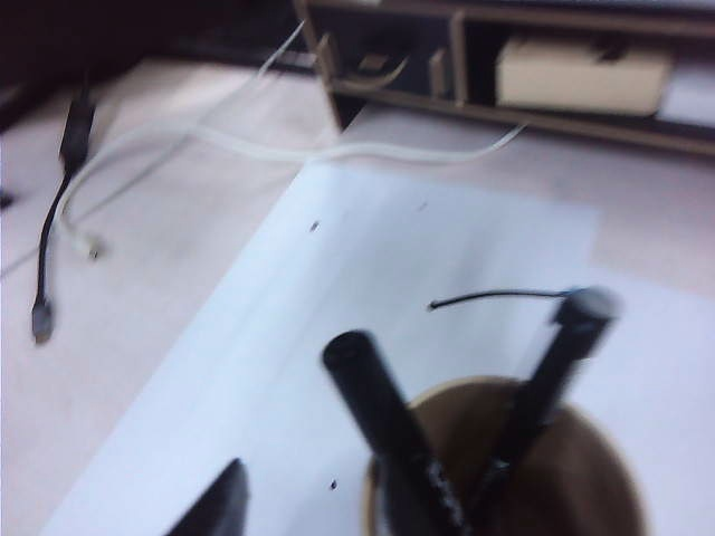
1. Would nudging the slimmer black pen at (553, 362) a little to the left in the camera's view make the gap between the slimmer black pen at (553, 362) and the gripper larger or smaller?
(A) larger (B) smaller
B
2. Should I tell a person facing the camera to turn to their left from the marker at (385, 418) to find the slimmer black pen at (553, 362)?
(A) no (B) yes
B
3. Going by the picture, should the paper cup at (581, 446) be shifted left or right to make it more off-centre?
(A) right (B) left
A
4. If the camera pans right, does the paper cup at (581, 446) leave the frame later or earlier than whatever is at the centre right now?
(A) later (B) earlier
A
5. If a gradient fades the image to black at its top edge, which of the paper cup at (581, 446) or the slimmer black pen at (553, 362) would be dimmed more?
(A) the slimmer black pen (B) the paper cup
A
6. Tearing strips off a print of this image starting at its top, which of the slimmer black pen at (553, 362) or the paper cup at (581, 446) is torn away first?
(A) the paper cup (B) the slimmer black pen
B
